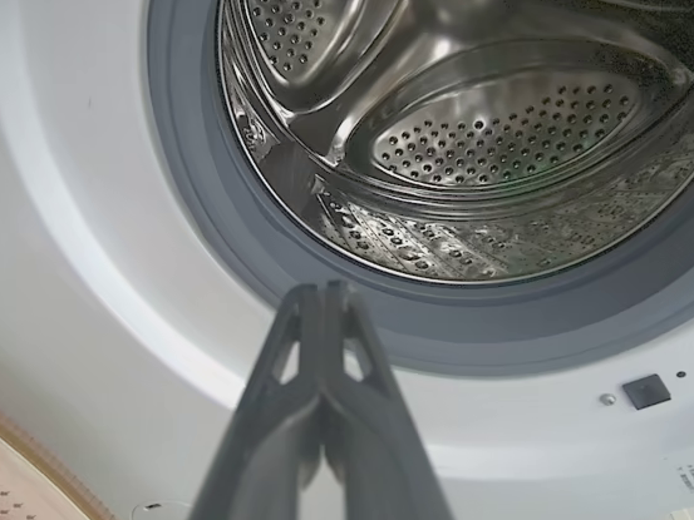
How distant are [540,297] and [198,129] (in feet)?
0.79

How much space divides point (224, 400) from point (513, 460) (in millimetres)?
203

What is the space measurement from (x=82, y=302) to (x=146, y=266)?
4.8 centimetres

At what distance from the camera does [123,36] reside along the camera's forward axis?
0.32m

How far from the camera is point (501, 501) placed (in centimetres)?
43.5

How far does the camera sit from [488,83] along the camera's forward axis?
0.69 metres

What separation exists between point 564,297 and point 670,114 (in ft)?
1.30

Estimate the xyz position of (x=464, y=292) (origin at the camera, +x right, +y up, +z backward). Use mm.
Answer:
(83, -24, -445)

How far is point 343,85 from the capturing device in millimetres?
711

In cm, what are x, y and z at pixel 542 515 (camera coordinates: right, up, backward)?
(13.8, -18.2, -43.7)

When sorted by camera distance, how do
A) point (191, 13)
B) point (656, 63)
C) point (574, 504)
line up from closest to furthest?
point (191, 13), point (574, 504), point (656, 63)

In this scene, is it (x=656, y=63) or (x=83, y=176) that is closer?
(x=83, y=176)

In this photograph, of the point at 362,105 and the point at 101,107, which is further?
the point at 362,105

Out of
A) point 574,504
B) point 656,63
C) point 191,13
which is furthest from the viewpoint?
point 656,63

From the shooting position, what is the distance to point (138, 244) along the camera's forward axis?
391 mm

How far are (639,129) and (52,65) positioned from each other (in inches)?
24.01

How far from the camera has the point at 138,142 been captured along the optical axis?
0.35 meters

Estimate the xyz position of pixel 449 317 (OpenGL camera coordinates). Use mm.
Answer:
(68, -39, -417)

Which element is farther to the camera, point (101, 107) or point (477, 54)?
point (477, 54)

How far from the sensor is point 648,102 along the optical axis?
67.7 centimetres

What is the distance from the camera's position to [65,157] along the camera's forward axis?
0.36m

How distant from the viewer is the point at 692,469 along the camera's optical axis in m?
0.39

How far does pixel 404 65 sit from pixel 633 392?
43.7 cm
